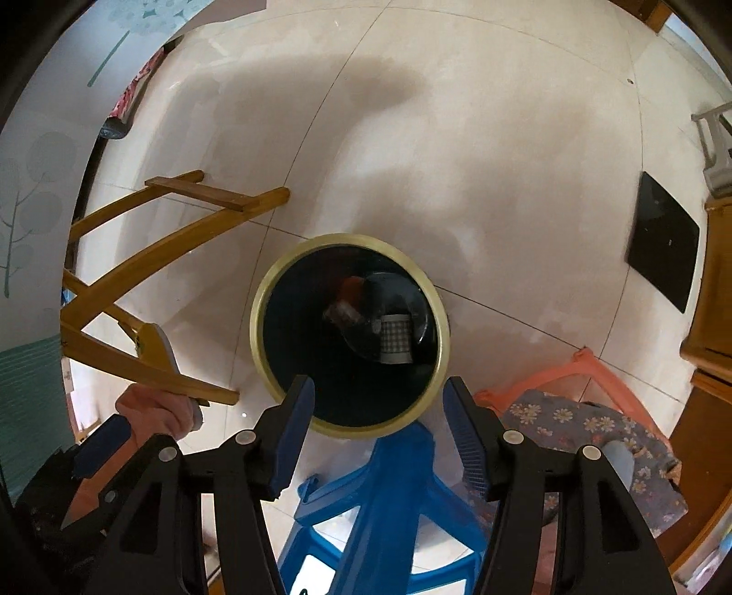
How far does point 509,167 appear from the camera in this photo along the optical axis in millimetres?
528

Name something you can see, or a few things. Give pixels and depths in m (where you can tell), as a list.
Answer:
- floral cushion (589, 426): 0.255 m
- black square panel (663, 247)

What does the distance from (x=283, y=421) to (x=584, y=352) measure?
67.9 cm

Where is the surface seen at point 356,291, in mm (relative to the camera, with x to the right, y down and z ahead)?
(-44, -46, 578)

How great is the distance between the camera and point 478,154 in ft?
1.772

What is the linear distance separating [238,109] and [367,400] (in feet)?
3.180

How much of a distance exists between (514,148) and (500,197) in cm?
14.4

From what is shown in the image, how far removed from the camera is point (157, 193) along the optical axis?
0.555 metres

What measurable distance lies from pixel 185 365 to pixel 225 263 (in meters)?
0.417

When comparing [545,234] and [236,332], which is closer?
[545,234]

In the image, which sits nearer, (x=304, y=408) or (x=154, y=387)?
(x=304, y=408)

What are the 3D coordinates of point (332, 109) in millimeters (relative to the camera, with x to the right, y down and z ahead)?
(-124, -552, 599)

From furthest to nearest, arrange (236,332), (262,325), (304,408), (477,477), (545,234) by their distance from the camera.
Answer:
(236,332) > (545,234) > (262,325) > (304,408) > (477,477)

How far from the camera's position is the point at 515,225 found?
1.782 ft

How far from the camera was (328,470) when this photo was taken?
0.703 meters

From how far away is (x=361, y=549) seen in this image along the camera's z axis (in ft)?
1.053

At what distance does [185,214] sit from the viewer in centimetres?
74.8

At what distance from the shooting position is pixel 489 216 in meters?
0.554
